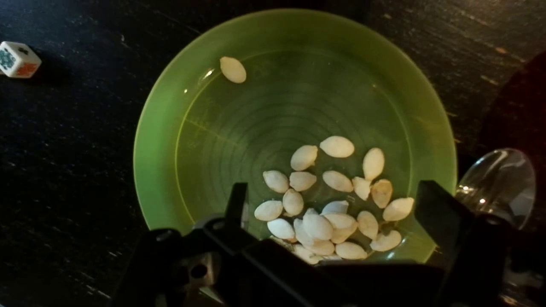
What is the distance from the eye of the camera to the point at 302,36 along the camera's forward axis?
6.78 inches

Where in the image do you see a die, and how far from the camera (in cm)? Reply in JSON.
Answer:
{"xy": [21, 60], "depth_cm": 20.1}

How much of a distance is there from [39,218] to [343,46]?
0.825ft

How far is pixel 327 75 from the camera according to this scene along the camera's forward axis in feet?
0.597

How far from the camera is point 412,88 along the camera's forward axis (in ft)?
0.563

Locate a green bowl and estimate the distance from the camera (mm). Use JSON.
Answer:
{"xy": [155, 144], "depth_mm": 197}

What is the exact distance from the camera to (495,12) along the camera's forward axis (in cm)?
16.7

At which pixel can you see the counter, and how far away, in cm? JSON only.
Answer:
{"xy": [64, 170], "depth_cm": 22.8}

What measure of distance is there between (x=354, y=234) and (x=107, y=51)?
199 millimetres

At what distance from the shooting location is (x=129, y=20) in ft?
0.654

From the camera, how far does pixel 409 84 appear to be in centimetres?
17.2

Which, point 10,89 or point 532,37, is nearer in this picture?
point 532,37

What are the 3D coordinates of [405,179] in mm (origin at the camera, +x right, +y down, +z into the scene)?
(78, 14, 188)

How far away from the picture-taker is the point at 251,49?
18.1 centimetres

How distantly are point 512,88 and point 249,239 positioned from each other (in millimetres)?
168

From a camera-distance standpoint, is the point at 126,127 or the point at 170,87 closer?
the point at 170,87

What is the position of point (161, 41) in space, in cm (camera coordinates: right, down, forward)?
(-7.2, -7.3, 19.8)

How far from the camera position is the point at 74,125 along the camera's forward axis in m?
0.220

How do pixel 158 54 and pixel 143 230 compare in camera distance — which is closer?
pixel 158 54

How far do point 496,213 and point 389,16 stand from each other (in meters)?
0.123

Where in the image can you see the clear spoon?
(503, 183)
